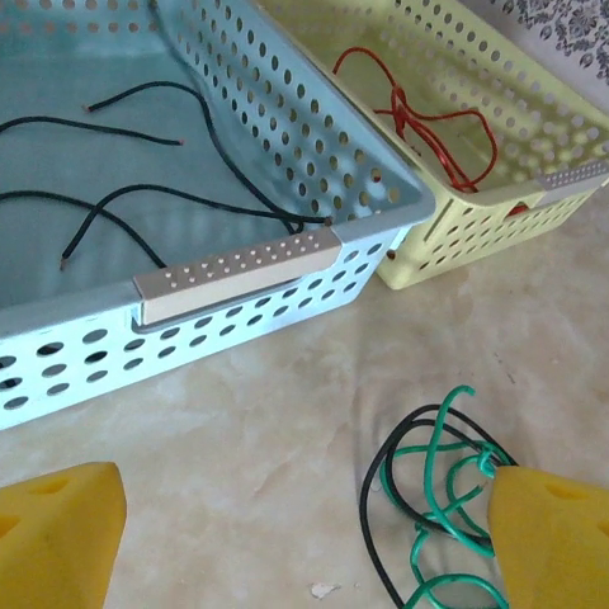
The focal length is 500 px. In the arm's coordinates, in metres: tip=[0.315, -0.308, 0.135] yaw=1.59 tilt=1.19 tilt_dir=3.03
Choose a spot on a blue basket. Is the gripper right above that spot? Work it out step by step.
Blue basket: at (95, 355)
Where the gripper would land: (207, 607)
Error right in the picture ≈ -0.058 m
Error up in the picture ≈ 0.072 m
Picture right, in the arm's axes = (cos(yaw), sin(yaw)) = (cos(1.59), sin(1.59)) = (-0.019, 1.000)
Picture up, in the arm's axes = (-sin(yaw), cos(yaw)) = (-1.000, -0.019)
Move = error right × picture right + error up × picture up = -0.058 × (-0.019, 1.000) + 0.072 × (-1.000, -0.019) = (-0.071, -0.059) m
New position = tip + move = (0.315, -0.308) + (-0.071, -0.059) = (0.244, -0.367) m
Distance to move = √((-0.071)² + (-0.059)²) = 0.092 m
Lined up (within 0.02 m)? 0.092 ≥ 0.02, so no
